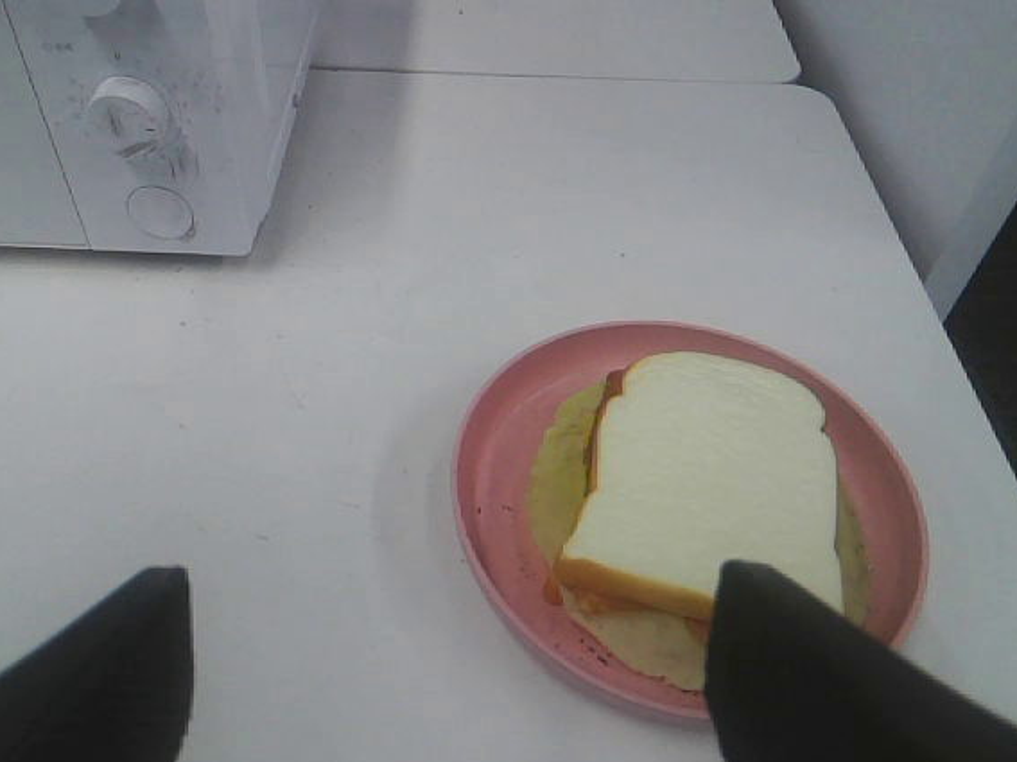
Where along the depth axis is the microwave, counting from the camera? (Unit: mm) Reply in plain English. The camera depth at the microwave is 459 millimeters.
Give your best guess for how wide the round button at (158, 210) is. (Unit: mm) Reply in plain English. The round button at (158, 210) is approximately 36 millimeters in width.
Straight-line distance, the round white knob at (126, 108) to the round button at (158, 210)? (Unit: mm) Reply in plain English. The estimated distance from the round button at (158, 210) to the round white knob at (126, 108) is 74 millimeters.
